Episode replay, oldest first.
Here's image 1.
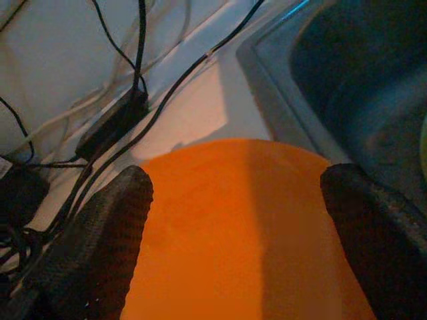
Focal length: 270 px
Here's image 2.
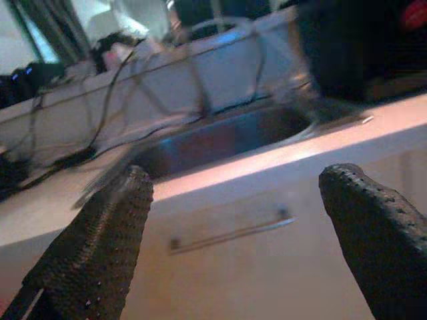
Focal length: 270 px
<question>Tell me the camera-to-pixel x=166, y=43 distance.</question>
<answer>That's 76.3 centimeters.</answer>
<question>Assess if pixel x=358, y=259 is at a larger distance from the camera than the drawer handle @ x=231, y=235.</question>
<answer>no</answer>
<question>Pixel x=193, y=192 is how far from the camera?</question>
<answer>About 33.9 centimeters from the camera.</answer>
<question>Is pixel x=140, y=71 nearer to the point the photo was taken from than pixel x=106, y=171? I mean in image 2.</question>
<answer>no</answer>
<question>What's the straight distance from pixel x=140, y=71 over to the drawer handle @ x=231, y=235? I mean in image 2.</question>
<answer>I get 61.0 centimeters.</answer>
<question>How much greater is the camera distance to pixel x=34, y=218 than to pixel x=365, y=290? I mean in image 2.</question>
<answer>About 38.8 centimeters.</answer>
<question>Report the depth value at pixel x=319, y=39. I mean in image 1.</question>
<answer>28.3 centimeters, roughly.</answer>
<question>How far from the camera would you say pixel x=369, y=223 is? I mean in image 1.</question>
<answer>The camera is 7.4 centimeters from pixel x=369, y=223.</answer>
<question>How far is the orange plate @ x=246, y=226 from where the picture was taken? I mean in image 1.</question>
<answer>15.5 centimeters, roughly.</answer>
